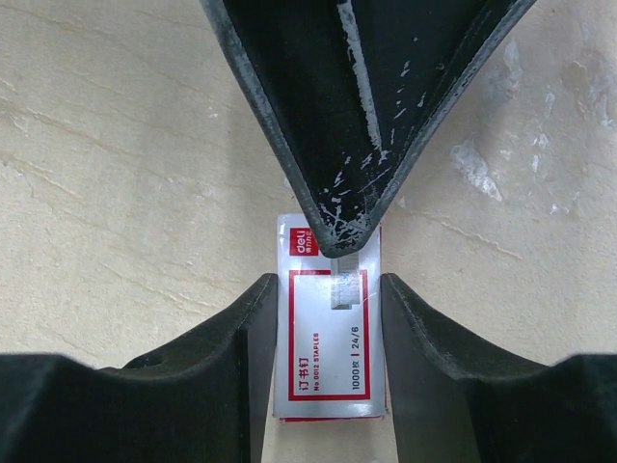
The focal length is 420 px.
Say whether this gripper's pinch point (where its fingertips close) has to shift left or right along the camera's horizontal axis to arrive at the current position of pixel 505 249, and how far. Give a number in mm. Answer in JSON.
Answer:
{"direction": "right", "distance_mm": 74}

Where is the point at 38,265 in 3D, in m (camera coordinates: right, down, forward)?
(-0.111, 0.014, 0.178)

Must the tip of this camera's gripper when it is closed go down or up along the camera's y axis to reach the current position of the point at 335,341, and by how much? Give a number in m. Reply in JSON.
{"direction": "down", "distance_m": 0.019}

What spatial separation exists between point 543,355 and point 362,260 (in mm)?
87

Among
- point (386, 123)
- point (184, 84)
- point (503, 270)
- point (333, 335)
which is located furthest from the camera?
point (184, 84)

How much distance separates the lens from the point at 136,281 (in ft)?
0.572

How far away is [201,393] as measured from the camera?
0.061m

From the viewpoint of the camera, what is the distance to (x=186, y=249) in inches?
6.90

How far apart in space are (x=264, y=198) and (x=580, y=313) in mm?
138

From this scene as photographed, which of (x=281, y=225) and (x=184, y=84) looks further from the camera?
(x=184, y=84)

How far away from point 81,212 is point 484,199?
169 millimetres

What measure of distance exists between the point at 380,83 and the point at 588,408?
76 mm

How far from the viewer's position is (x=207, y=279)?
0.567 ft

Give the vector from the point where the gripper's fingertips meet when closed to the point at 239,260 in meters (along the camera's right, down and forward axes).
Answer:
(-0.035, -0.006, 0.024)

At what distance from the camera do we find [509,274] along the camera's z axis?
6.54 inches

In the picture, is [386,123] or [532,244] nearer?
[386,123]

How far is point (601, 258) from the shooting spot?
0.165 m

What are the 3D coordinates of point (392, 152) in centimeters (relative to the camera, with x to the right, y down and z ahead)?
(2.1, -1.9, 10.3)

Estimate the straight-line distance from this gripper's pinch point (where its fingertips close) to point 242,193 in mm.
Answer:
56

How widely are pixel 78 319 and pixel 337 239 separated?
121 mm

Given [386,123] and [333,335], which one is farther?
[333,335]

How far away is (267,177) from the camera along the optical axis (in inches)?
7.02

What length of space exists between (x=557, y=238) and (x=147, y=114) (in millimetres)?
182

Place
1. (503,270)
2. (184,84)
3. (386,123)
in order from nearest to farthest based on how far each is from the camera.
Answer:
(386,123) < (503,270) < (184,84)

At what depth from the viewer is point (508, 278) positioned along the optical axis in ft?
0.544

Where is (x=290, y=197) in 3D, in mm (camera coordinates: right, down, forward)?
(-7, -14, 177)

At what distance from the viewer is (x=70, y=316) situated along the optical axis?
17.4cm
